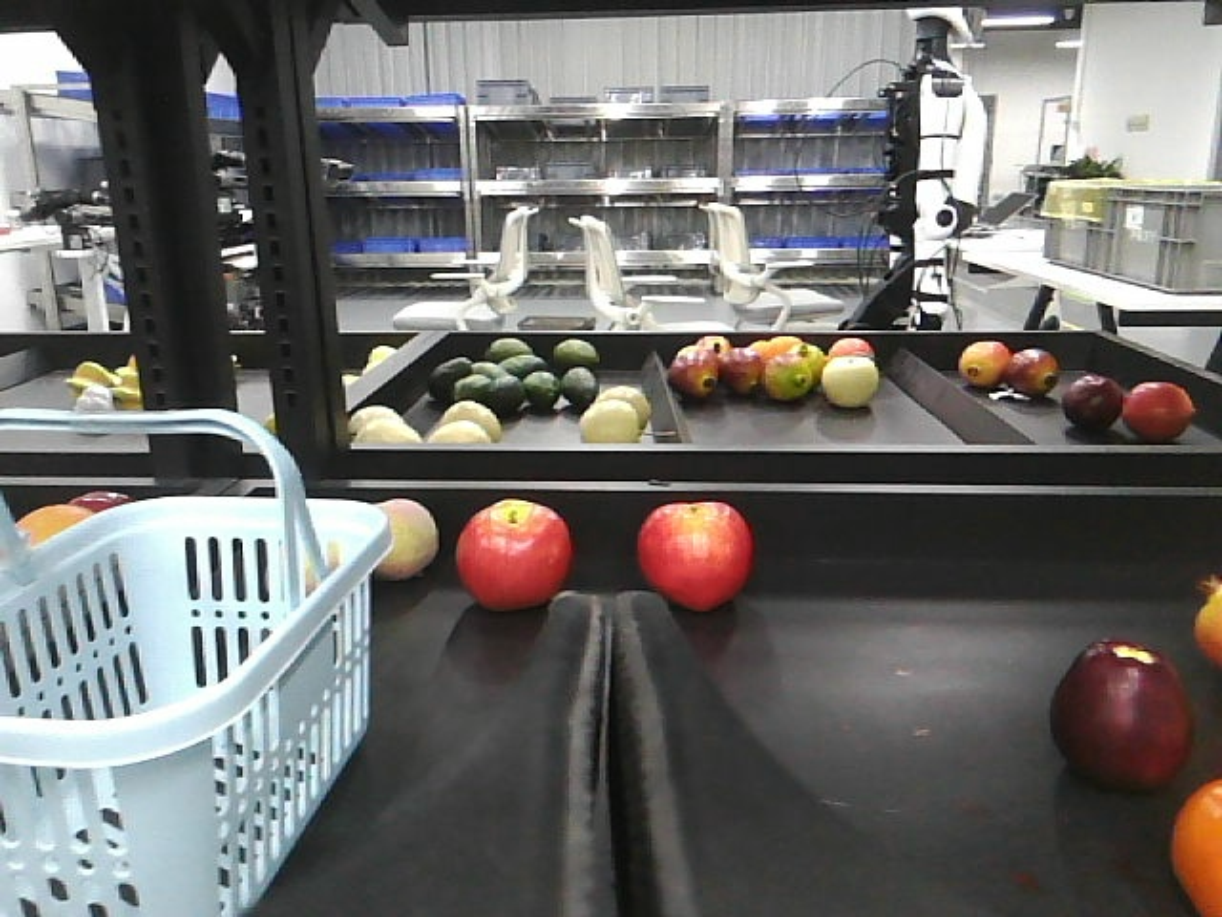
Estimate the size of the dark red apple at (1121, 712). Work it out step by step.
True span: about 8.5 cm
Opposite edges: (1121, 640), (1121, 788)
Apparent span = 788 - 640 = 148 px
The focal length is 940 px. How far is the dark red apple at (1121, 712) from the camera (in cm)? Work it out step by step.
Depth = focal length * true span / apparent span = 940 * 8.5 / 148 = 54.0 cm
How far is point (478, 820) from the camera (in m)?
0.069
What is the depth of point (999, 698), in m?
0.676
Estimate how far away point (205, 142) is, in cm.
93.8
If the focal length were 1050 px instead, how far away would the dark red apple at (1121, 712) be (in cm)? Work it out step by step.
Depth = focal length * true span / apparent span = 1050 * 8.5 / 148 = 60.3 cm
